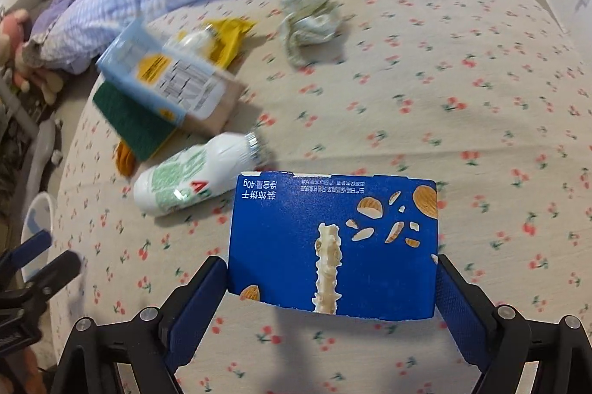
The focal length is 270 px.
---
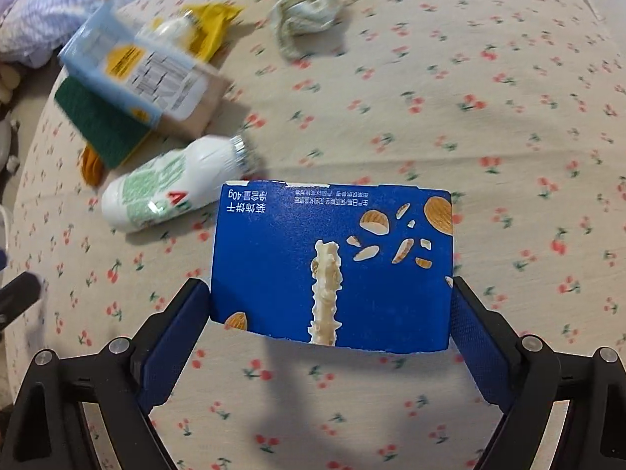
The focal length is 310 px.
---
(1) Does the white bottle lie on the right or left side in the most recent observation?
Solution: left
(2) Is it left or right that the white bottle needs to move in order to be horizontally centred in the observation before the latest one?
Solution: right
